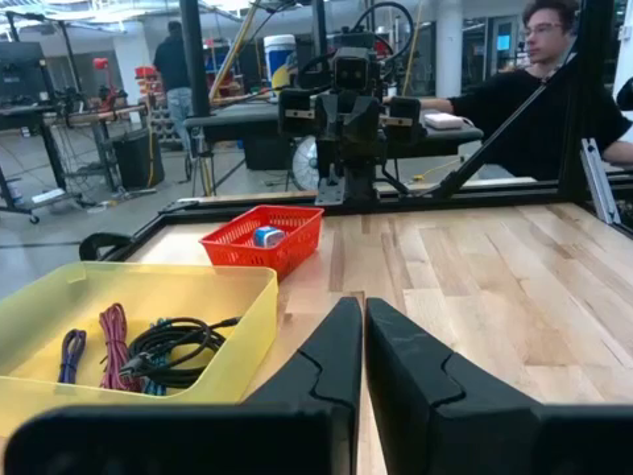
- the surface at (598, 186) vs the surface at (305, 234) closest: surface at (305, 234)
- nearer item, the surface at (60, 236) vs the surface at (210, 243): surface at (210, 243)
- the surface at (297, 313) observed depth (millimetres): 469
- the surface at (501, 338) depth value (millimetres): 400
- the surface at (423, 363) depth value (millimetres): 70
